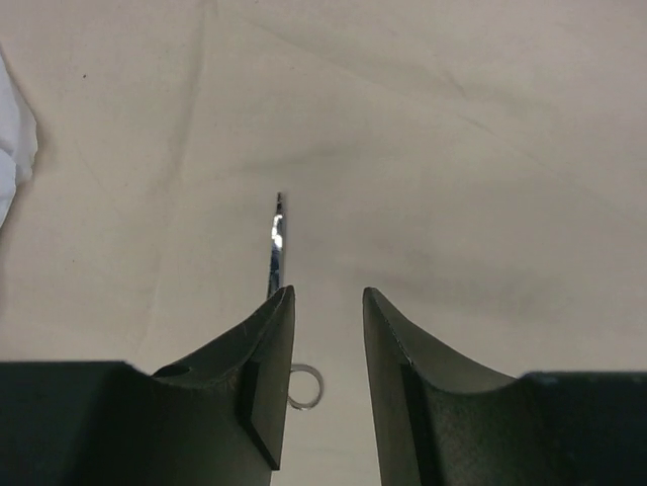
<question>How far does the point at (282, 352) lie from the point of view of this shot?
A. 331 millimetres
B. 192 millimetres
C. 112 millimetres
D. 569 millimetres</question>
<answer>C.</answer>
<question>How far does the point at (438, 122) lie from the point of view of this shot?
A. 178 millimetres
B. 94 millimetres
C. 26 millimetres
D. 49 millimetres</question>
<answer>A.</answer>
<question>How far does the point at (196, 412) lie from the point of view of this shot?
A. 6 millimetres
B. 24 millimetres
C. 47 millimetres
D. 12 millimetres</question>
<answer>C.</answer>
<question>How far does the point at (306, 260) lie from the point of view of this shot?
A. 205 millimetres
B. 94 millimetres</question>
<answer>A.</answer>
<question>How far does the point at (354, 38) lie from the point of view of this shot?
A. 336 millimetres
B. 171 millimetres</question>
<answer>B.</answer>
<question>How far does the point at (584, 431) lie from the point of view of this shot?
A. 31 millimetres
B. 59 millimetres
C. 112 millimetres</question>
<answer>A.</answer>
